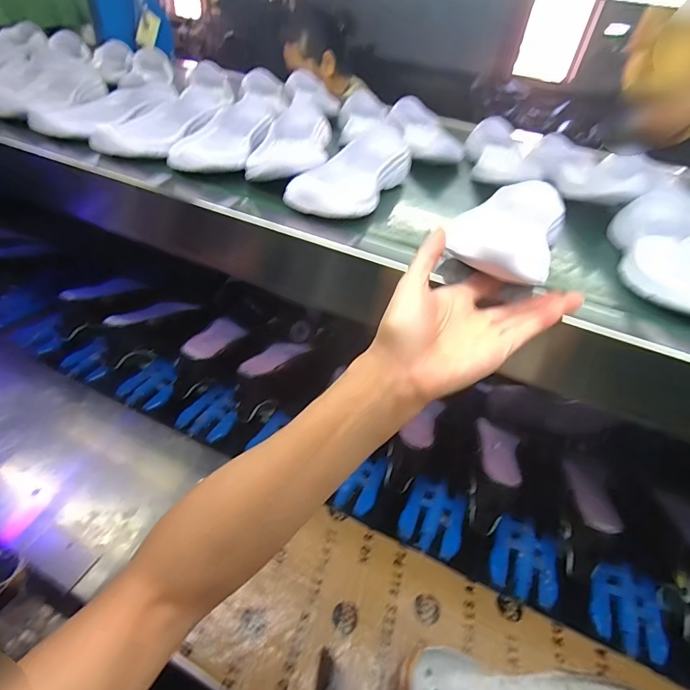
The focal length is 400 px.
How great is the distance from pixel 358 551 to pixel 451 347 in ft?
1.265

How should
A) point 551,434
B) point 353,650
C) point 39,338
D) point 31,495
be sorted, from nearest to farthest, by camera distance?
point 353,650, point 31,495, point 551,434, point 39,338

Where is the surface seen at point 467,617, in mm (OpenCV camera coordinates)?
(152, 337, 501)

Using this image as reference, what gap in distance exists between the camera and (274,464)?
28.0cm

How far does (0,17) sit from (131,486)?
3.625 ft

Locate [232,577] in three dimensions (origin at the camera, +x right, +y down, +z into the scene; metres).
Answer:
(-0.079, 0.163, 0.284)

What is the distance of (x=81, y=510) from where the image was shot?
1.823ft

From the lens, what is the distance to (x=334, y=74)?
50.92 inches

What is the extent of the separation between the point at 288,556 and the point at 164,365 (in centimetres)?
46.8

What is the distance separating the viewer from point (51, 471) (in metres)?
0.593

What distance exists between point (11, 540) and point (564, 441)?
0.867m

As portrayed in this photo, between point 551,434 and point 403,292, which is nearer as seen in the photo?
point 403,292

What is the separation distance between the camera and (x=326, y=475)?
0.285 m

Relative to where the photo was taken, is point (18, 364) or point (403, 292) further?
point (18, 364)

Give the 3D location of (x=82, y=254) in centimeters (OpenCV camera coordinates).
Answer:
(-64.8, -22.3, 99.9)

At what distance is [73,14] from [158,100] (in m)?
0.731

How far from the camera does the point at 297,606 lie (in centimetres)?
49.2

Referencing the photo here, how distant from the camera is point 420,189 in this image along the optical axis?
630 mm

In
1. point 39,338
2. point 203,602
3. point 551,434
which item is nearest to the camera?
point 203,602

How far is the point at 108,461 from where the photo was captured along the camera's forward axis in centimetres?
61.0

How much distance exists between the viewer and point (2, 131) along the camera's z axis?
57.3 centimetres

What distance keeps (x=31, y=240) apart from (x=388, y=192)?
89.8cm

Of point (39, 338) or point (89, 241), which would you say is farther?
point (89, 241)
